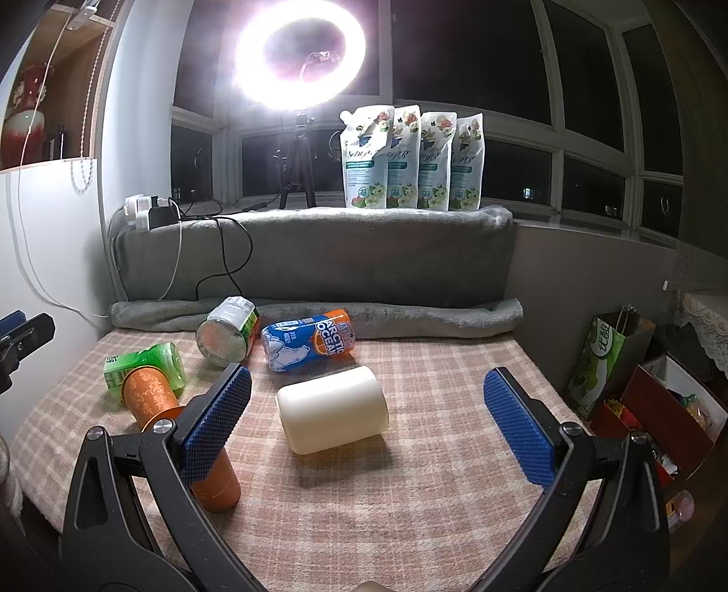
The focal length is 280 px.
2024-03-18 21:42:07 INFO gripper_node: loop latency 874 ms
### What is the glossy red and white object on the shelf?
It is a vase.

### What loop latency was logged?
The logged loop latency was 874 ms.

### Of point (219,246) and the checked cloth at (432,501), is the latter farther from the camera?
No

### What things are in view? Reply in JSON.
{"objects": ["ring light", "refill pouches", "grey blanket", "checked cloth", "green can", "blue and orange can", "metal-ended can", "white cylinder", "orange cylindrical objects", "gripper jaws", "cables", "vase", "windows", "boxes"]}

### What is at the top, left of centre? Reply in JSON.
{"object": "ring light"}

